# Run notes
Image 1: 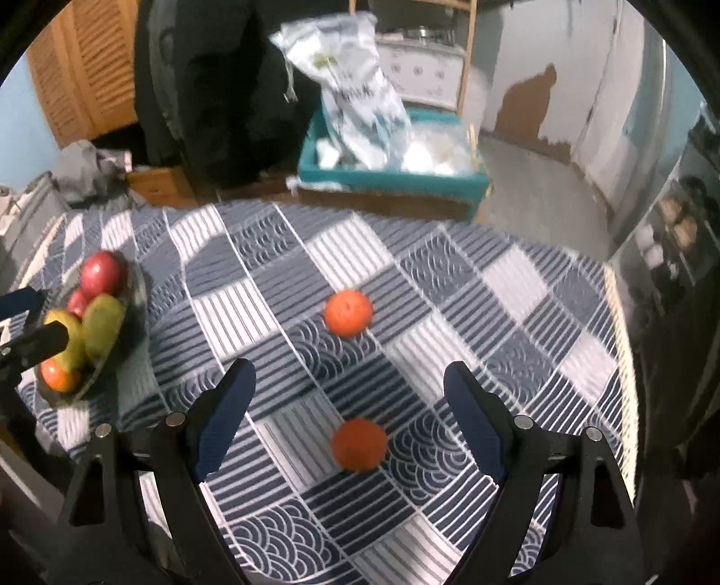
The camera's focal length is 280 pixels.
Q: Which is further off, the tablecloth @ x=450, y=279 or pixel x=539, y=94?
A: pixel x=539, y=94
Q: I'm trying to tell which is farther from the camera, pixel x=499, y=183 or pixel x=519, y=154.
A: pixel x=519, y=154
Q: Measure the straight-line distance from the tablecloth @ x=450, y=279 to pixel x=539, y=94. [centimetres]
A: 152.0 cm
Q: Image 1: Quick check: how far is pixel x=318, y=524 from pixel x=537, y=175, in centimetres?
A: 155.4 cm
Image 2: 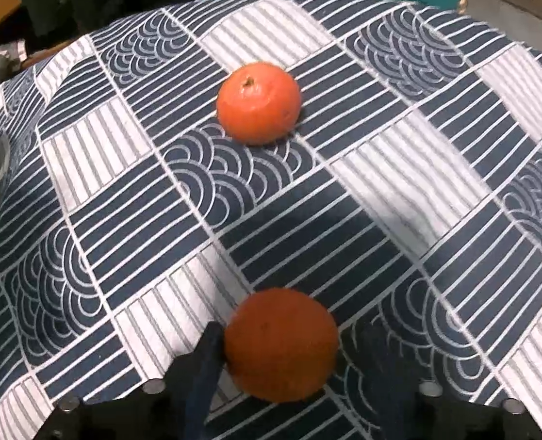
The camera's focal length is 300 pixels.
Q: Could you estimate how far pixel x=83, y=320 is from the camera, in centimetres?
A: 14.1 cm
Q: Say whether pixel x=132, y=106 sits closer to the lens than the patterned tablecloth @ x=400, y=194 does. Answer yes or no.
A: no
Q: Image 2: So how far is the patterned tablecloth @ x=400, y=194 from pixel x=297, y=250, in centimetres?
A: 6.3 cm
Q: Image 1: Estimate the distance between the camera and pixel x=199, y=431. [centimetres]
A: 6.6 cm
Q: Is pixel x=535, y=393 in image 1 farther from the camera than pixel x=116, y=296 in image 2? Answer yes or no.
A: yes
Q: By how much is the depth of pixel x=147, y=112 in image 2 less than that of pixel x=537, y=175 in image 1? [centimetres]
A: 89.5 cm
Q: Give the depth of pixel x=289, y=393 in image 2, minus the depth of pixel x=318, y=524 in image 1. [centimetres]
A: -7.5 cm
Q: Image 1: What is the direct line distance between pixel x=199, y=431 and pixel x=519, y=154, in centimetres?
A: 169.0 cm
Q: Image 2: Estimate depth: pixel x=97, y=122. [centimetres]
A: 18.8 cm
